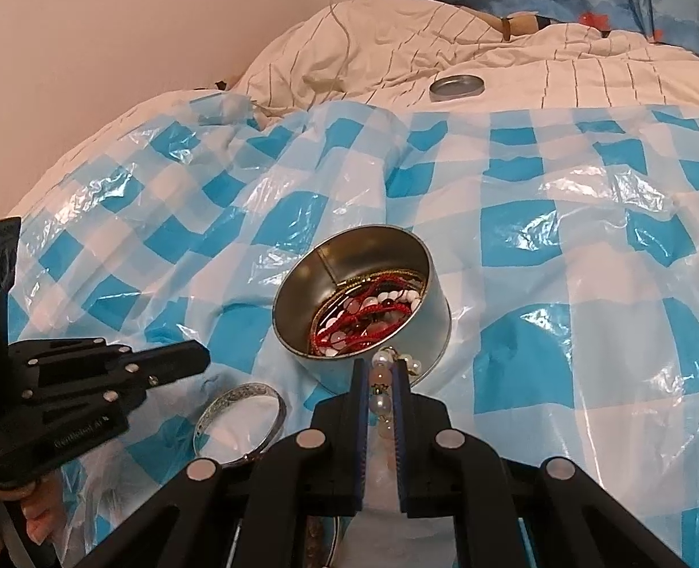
Point to the cream quilt, then give the depth in centimetres. [578, 55], 49.5 cm
Please report the distance between the lens and the surface at [134, 393]. Answer in centimetres. about 13.8 cm
depth of the surface at [494, 244]
Answer in centimetres. about 22.2 cm
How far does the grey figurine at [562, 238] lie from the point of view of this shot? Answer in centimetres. I don't see a grey figurine.
